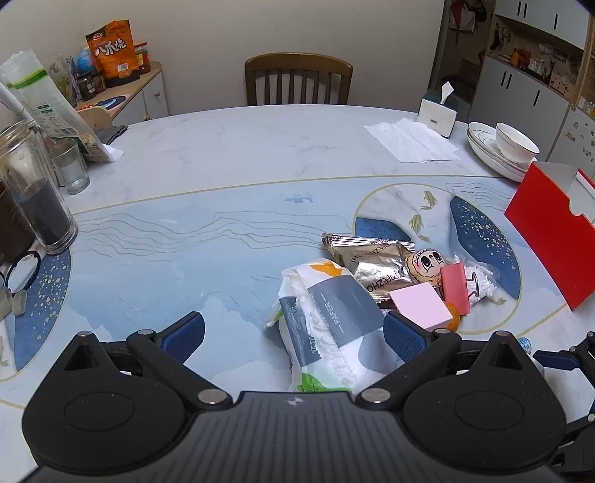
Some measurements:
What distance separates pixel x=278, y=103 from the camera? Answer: Pixel x=278, y=103 sits about 1.143 m away.
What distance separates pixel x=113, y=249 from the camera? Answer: Pixel x=113, y=249 sits about 0.288 m away.
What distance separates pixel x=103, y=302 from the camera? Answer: Pixel x=103, y=302 sits about 0.240 m away.
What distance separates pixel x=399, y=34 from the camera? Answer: Pixel x=399, y=34 sits about 0.949 m away.
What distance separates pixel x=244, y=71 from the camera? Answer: Pixel x=244, y=71 sits about 0.984 m away.
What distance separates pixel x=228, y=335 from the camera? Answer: Pixel x=228, y=335 sits about 0.232 m away.
